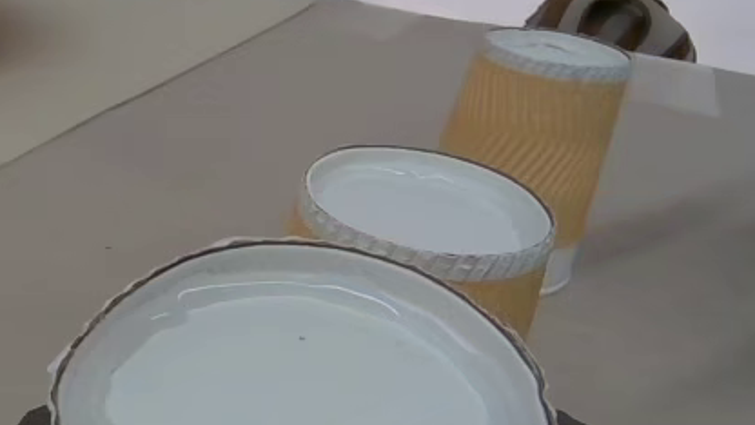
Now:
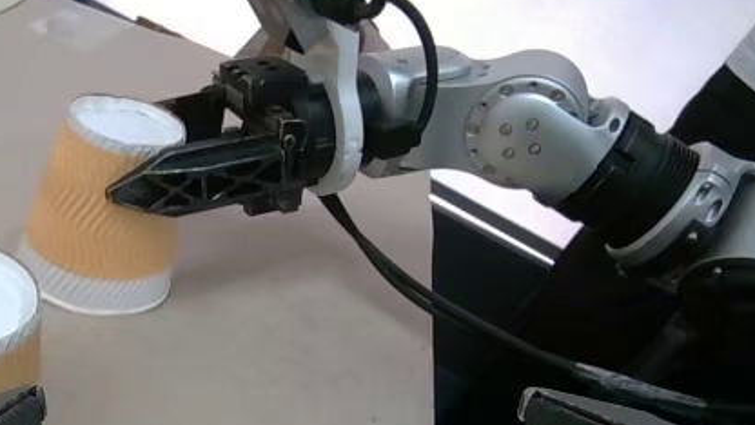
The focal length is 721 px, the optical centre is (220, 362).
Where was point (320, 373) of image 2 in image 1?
out of view
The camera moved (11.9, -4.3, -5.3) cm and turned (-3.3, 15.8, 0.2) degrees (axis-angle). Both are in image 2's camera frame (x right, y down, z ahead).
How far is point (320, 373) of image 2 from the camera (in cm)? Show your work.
In image 1: out of view, so can't triangulate
Estimated depth ≈ 39.0 cm
